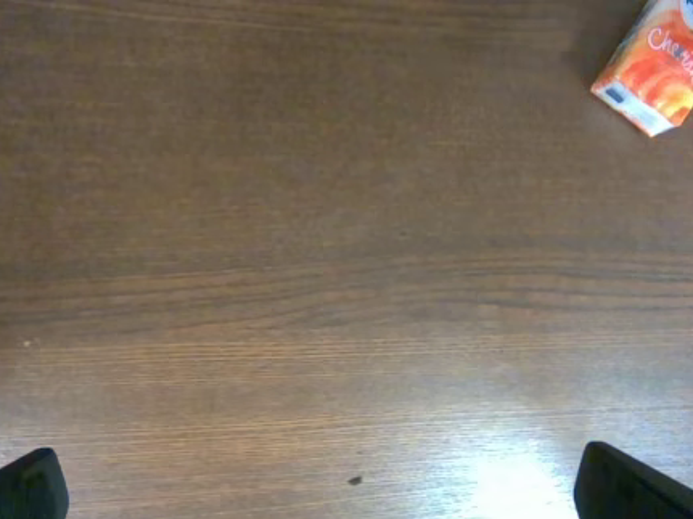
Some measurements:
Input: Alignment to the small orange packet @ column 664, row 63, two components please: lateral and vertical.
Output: Right: 7.9 inches / up: 2.3 inches
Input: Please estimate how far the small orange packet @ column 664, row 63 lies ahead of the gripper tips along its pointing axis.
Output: ~10.4 inches
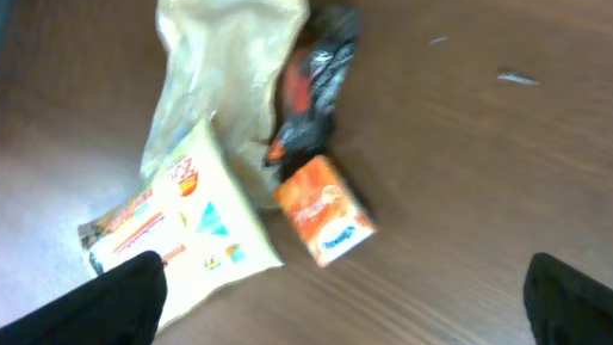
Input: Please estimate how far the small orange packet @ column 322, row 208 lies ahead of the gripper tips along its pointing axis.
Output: ~7.3 inches
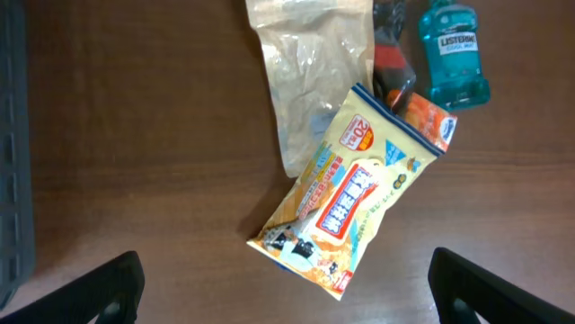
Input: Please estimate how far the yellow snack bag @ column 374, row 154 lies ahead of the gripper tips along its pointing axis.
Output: ~9.0 inches
